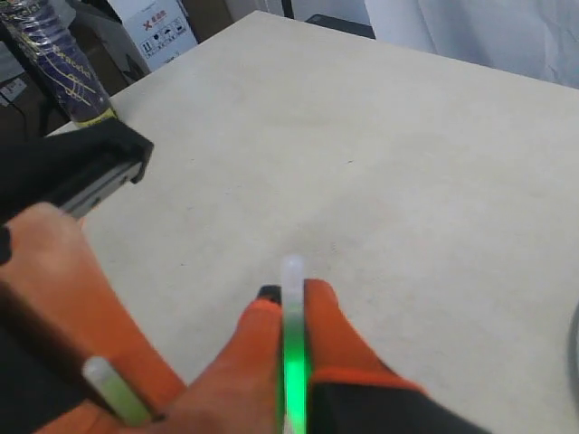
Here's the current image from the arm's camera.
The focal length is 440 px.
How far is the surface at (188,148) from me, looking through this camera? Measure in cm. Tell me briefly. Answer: The depth of the surface at (188,148) is 54.3 centimeters.
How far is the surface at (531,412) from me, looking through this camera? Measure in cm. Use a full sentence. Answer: The camera's distance to the surface at (531,412) comes out to 25.7 centimeters.
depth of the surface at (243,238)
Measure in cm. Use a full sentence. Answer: In this image, the depth of the surface at (243,238) is roughly 41.5 centimeters.
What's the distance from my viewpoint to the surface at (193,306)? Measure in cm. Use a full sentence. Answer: The surface at (193,306) lies at roughly 38.6 centimeters from the camera.
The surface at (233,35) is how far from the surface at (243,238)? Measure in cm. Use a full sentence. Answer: Taking depth into account, the surface at (243,238) and the surface at (233,35) are 44.6 centimeters apart.
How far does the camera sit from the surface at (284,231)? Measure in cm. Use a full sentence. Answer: Along the camera's viewing axis, the surface at (284,231) is 40.2 centimeters out.
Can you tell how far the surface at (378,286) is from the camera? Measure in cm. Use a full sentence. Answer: Looking through the camera, the surface at (378,286) is about 33.7 centimeters away.
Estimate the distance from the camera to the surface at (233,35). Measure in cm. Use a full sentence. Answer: Seen from the camera, the surface at (233,35) lies at a depth of 73.8 centimeters.
